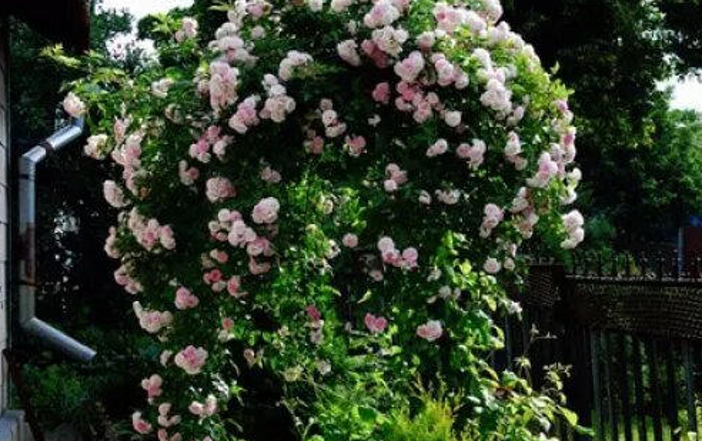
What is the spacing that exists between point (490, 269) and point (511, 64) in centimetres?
72

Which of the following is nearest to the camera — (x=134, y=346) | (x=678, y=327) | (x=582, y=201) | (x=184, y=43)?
(x=678, y=327)

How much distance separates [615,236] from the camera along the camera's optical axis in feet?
72.2

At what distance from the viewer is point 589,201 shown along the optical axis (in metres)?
17.7

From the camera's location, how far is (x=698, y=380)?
278 inches

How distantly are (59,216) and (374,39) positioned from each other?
31.3 ft

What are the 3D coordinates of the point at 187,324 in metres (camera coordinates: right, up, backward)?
(-0.61, -0.39, -4.26)

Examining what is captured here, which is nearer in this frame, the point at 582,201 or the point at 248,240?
the point at 248,240

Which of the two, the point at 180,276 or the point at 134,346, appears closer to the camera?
the point at 180,276

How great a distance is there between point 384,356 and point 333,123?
1.40 meters

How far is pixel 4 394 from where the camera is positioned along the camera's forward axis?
784 centimetres

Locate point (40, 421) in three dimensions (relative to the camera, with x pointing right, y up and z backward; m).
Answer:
(-2.58, -1.68, -9.42)

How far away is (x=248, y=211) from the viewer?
13.3 feet

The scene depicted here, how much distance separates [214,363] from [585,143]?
12.3 metres

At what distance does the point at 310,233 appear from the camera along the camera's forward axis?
438 centimetres

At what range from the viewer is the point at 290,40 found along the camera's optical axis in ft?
13.1

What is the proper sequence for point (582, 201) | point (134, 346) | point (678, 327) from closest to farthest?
point (678, 327) < point (134, 346) < point (582, 201)

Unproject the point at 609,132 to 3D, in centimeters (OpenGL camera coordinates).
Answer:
(340, 117, -1531)

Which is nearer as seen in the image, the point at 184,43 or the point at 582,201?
the point at 184,43

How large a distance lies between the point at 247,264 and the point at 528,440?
1.15 metres

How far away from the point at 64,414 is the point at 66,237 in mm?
3676

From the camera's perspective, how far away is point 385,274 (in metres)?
4.08

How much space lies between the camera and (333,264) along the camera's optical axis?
4.41 meters
